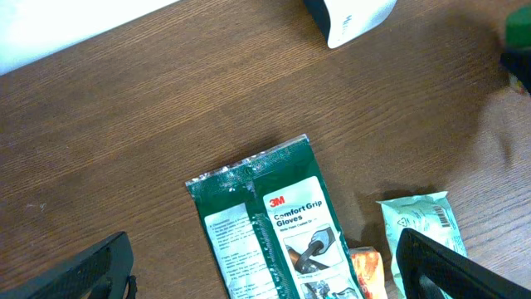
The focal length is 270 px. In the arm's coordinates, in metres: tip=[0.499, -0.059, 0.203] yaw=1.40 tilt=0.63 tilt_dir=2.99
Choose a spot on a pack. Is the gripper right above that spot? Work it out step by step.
Pack: at (275, 237)
Where the gripper would land: (268, 213)
Gap right in the image: about 0.008 m
Gap up in the image: about -0.023 m
Image right, in the arm's axes = (cos(yaw), sin(yaw)) = (cos(1.40), sin(1.40)) = (0.170, 0.985)
Image up, in the arm's axes = (-sin(yaw), cos(yaw)) = (-0.985, 0.170)
Move = gap right * image right + gap up * image up = 0.008 * (0.170, 0.985) + (-0.023) * (-0.985, 0.170) = (0.024, 0.004) m
New position = tip + move = (0.499, -0.059) + (0.024, 0.004) = (0.523, -0.055) m
Distance to move = sqrt(0.024^2 + 0.004^2) = 0.024 m
Lined up (within 0.02 m)? 0.024 >= 0.02, so no
